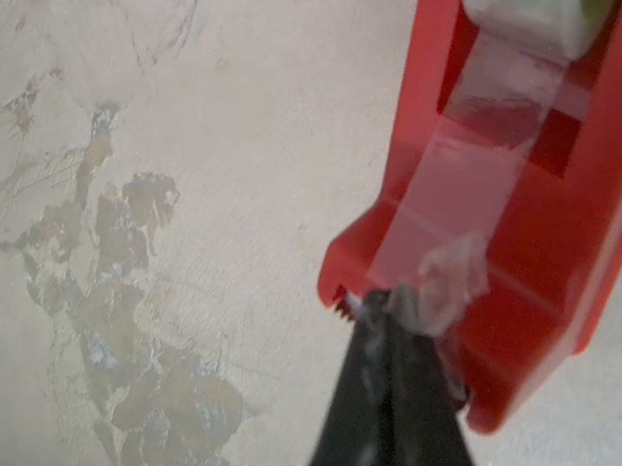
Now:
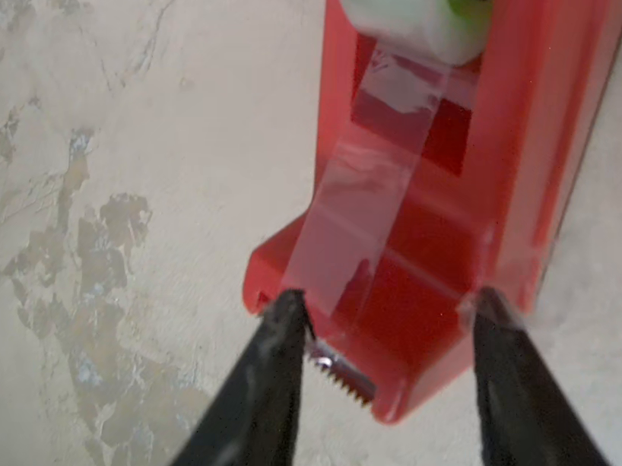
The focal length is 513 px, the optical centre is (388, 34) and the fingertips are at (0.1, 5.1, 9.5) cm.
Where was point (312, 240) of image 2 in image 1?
[398, 235]
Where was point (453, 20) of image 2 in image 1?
[580, 12]
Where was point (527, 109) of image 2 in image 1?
out of view
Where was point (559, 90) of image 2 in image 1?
out of view
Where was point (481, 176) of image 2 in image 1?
[588, 179]
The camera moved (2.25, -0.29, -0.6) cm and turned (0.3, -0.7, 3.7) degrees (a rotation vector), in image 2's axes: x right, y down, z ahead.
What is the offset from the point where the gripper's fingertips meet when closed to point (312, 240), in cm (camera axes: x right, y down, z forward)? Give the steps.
In image 1: (398, 235)
Lens distortion: small
Corrected for the turn = (398, 235) rotated by (-0.3, 0.7, -3.7) degrees = (417, 237)
Parallax in x = 417 - 312 = 105 px
Pixels from centre = 417 - 388 = 29 px
Depth = (focal length * move right - pixels from centre * move ahead) / parallax = (513 * 2.25 - 29 * (-0.6)) / 105 = (1154.25 - (-17.4)) / 105 = 1171.65 / 105 = 11.2 cm
Right of the camera ≈ -1.7 cm
Down from the camera ≈ 4.2 cm
From the fingertips = (right, down, depth) - fingertips = (-1.7, 4.2, 11.2) - (0.1, 5.1, 9.5) = (-1.8, -0.9, 1.7) cm
Would the fingertips close on that exact spot? no
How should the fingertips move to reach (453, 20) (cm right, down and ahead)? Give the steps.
In image 1: (580, 12)
Lens distortion: small
Corrected for the turn = (580, 12) rotated by (-0.3, 0.7, -3.7) degrees = (585, 2)
Parallax in x = 585 - 453 = 132 px
Pixels from centre = 585 - 388 = 197 px
Depth = (focal length * move right - pixels from centre * move ahead) / parallax = (513 * 2.25 - 197 * (-0.6)) / 132 = (1154.25 - (-118.2)) / 132 = 1272.45 / 132 = 9.6 cm
Right of the camera = (x - centre x) * depth / focal length = (453 - 388) * 9.6 / 513 = 1.2 cm
Down from the camera = (y - centre y) * depth / focal length = (20 - 34) * 9.6 / 513 = -0.3 cm
From the fingertips = (right, down, depth) - fingertips = (1.2, -0.3, 9.6) - (0.1, 5.1, 9.5) = (1.1, -5.4, 0.1) cm
Would the fingertips close on that exact spot? no
